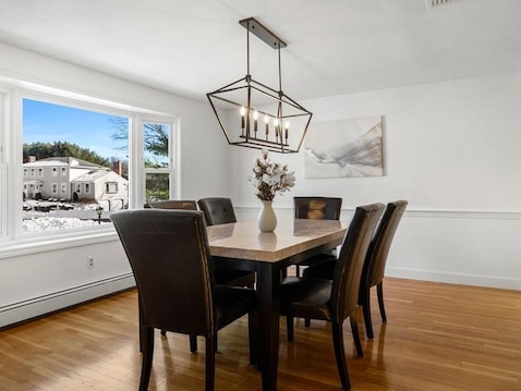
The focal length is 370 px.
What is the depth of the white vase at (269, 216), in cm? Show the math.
Edge pixels: (267, 200), (267, 232)
Real span ≈ 23.9 cm
Span in the image = 232 − 200 = 32 px
Depth = focal length × real span / span in the image = 370 × 23.9 / 32 = 276.3 cm
